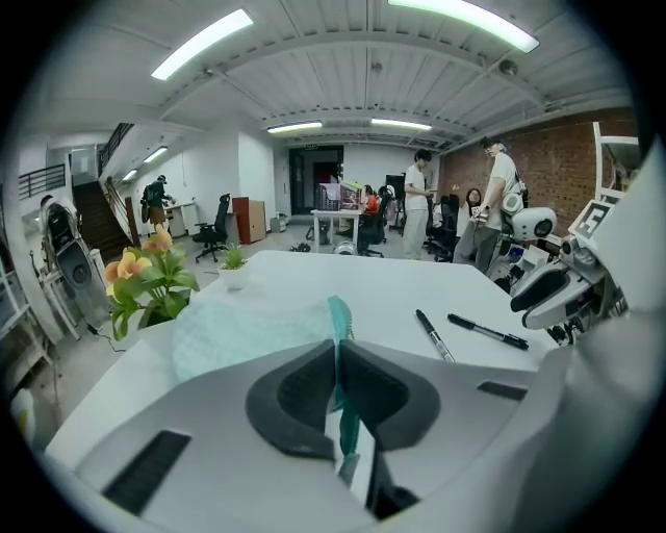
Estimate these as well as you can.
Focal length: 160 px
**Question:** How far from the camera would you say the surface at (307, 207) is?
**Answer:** That's 4.87 m.

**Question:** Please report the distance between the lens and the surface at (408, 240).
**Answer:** 2.16 m, roughly.

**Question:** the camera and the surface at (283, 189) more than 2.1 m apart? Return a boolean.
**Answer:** True

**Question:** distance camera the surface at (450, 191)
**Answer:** Maybe 3.37 m.

